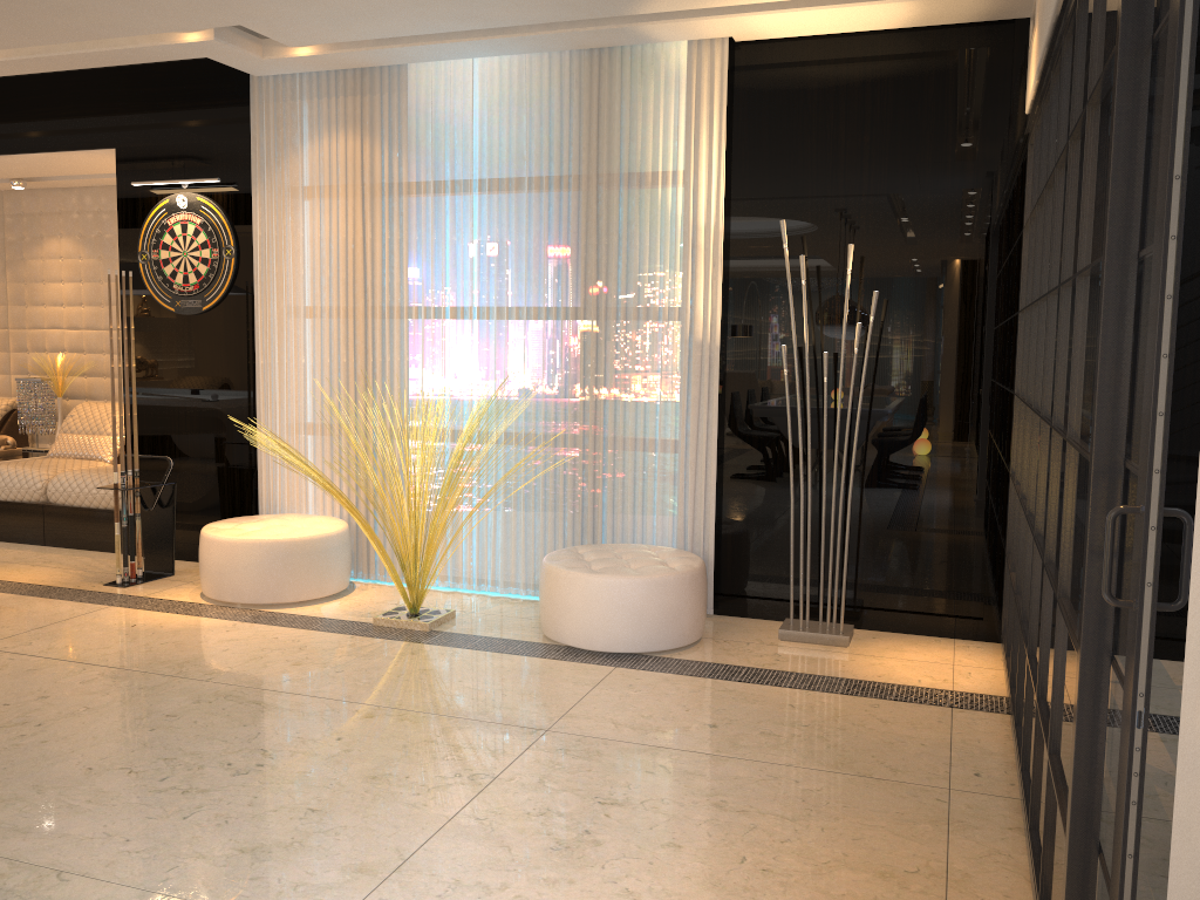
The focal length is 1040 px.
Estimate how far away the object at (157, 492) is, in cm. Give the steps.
Edge pixels: (122, 472), (152, 510)
Physical size ~ 25.7 cm
Apparent size = sqrt((152 - 122)**2 + (510 - 472)**2) = 48 px
Depth = focal length * physical size / apparent size = 1040 * 25.7 / 48 = 556.8 cm
